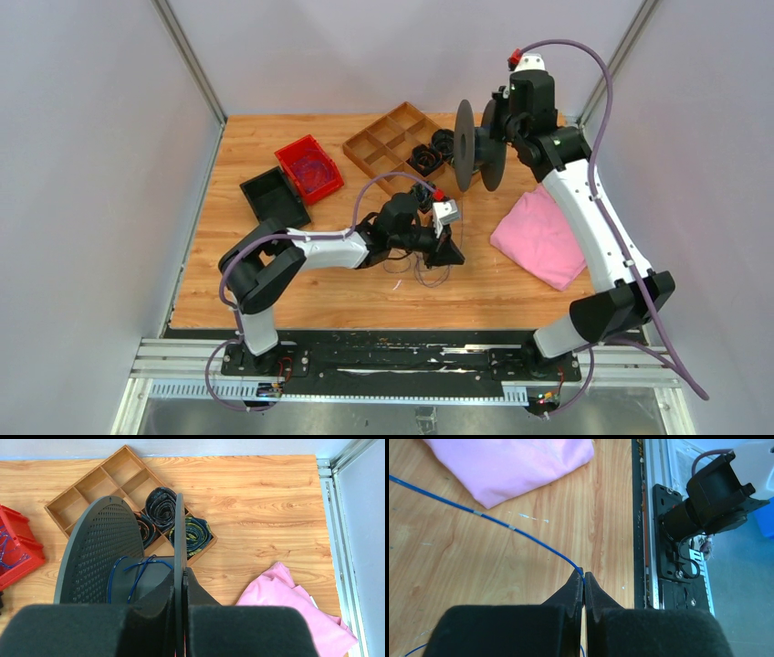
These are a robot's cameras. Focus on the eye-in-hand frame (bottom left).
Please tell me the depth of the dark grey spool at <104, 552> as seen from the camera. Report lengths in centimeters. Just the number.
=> 15.0
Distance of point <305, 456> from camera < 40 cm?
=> No.
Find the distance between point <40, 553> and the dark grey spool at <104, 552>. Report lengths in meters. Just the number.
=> 0.453
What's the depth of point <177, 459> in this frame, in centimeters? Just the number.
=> 54.9
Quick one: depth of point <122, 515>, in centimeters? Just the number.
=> 18.3
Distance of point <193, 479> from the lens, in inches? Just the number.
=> 21.0
